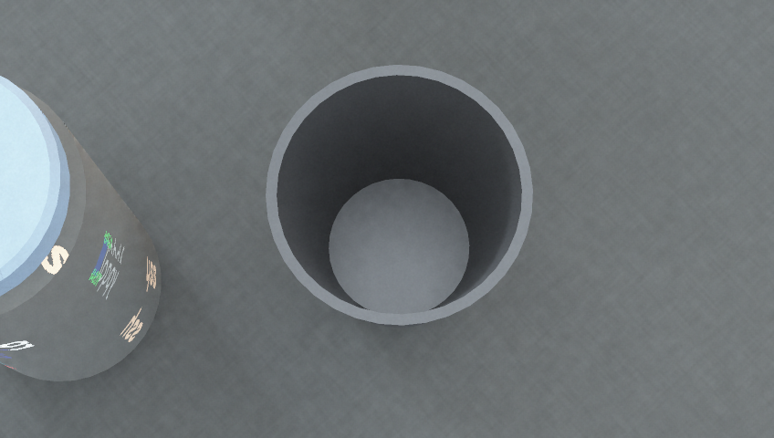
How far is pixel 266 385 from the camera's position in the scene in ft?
1.670

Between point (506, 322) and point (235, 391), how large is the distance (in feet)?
0.293

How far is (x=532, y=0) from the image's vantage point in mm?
535

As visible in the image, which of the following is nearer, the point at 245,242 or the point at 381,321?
the point at 381,321

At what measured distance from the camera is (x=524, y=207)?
43.6 cm

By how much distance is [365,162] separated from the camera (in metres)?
0.500

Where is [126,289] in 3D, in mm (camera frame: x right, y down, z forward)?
(-74, 20, 456)

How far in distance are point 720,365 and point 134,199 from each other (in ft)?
0.644

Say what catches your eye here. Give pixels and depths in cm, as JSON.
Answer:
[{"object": "cup", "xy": [399, 194], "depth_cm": 51.8}]

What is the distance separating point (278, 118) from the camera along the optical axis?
0.527 meters

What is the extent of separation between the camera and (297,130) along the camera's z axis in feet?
1.451

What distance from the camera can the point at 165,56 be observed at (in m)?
0.532

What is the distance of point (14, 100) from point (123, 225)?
0.254ft

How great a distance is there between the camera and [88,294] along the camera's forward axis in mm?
420

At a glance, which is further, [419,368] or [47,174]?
[419,368]

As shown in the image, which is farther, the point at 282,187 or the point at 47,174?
the point at 282,187

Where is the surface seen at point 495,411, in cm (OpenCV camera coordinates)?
(3.4, 6.1, 50.7)

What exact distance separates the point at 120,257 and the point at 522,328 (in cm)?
14.1
